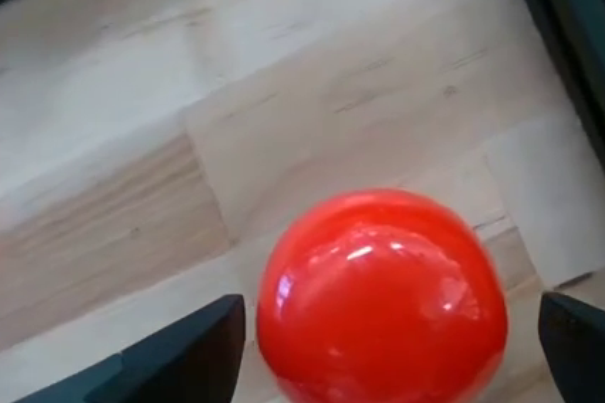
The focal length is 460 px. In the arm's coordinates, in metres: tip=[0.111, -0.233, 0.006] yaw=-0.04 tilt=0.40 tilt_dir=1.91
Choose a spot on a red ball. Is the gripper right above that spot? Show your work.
Red ball: pixel (381, 308)
Where the gripper would land: (396, 314)
Offset right in the picture ≈ -0.001 m
Offset up in the picture ≈ 0.004 m
Picture right, in the arm's axes = (cos(yaw), sin(yaw)) = (cos(-0.04), sin(-0.04)) = (0.999, -0.040)
Picture up, in the arm's axes = (-sin(yaw), cos(yaw)) = (0.040, 0.999)
Move = offset right × picture right + offset up × picture up = -0.001 × (0.999, -0.040) + 0.004 × (0.040, 0.999) = (-0.001, 0.004) m
Goal = tip + move = (0.111, -0.233) + (-0.001, 0.004) = (0.110, -0.229) m
Length of the move = √((-0.001)² + 0.004²) = 0.004 m
Lined up (within 0.02 m)? 0.004 < 0.02, so yes
